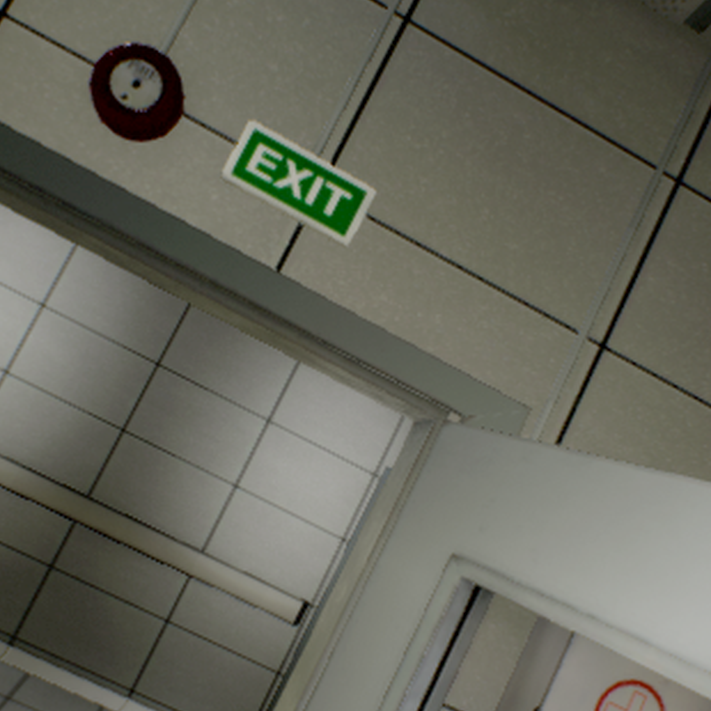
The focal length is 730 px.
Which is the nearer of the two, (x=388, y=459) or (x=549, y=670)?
(x=549, y=670)

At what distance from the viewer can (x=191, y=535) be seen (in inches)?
185

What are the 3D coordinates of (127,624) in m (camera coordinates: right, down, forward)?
(-1.48, 1.76, 4.53)

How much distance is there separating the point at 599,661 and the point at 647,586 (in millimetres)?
546

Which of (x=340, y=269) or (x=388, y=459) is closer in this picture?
(x=340, y=269)

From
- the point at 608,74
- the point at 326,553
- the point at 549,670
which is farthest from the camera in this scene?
the point at 326,553

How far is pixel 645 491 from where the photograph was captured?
1.24 meters

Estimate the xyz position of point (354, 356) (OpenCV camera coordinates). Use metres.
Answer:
(-0.01, 0.01, 1.76)

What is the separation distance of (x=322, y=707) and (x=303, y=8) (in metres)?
1.64

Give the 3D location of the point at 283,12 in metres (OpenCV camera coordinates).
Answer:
(-0.18, -0.81, 1.87)

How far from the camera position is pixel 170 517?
468cm

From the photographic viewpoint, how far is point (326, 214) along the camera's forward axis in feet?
5.88

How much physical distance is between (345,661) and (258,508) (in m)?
3.34

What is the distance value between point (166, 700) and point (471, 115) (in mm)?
4131

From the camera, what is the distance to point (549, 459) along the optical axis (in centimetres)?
143

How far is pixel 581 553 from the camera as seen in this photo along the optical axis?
1268mm

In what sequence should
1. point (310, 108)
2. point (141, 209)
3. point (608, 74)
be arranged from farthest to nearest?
point (608, 74) → point (310, 108) → point (141, 209)

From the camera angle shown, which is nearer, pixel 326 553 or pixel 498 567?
pixel 498 567

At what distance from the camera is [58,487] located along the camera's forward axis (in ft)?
14.9

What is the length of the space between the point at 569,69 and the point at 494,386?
0.84 metres

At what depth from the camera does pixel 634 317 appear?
1.93 metres

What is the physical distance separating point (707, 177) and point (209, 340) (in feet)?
11.3

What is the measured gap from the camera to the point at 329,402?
498 cm
